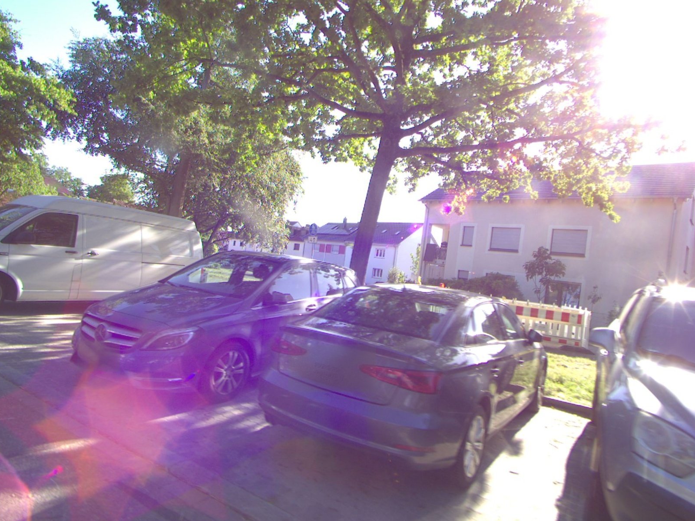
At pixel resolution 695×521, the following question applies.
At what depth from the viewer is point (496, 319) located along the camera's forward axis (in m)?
4.07

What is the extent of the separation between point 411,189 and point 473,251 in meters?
13.4

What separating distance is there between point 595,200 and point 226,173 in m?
18.8

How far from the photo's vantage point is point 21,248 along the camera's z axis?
7211mm

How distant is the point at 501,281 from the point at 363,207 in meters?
15.6

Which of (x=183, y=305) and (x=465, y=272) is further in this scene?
(x=465, y=272)

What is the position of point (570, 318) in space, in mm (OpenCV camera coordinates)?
(6164, 1537, 11738)

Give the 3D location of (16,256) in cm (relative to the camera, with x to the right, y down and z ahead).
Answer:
(-545, -5, 713)

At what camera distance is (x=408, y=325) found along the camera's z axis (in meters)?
3.29

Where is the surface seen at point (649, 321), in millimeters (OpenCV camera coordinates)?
(2412, 471, 3385)

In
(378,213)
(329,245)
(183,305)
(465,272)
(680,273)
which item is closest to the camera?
(183,305)

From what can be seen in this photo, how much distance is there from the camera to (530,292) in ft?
82.8

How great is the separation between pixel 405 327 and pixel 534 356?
2166 millimetres

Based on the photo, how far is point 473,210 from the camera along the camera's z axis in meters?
28.3

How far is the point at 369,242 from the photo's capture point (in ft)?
32.3

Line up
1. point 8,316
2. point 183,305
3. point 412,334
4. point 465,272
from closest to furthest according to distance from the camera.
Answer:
point 412,334
point 183,305
point 8,316
point 465,272

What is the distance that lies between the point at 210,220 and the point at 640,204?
105 ft

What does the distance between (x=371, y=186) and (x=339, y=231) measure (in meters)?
57.6

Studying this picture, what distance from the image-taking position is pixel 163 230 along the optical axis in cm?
957

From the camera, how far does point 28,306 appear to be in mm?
8278

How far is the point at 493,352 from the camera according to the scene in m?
3.52

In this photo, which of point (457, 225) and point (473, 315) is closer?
point (473, 315)

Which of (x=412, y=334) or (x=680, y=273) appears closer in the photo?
(x=412, y=334)
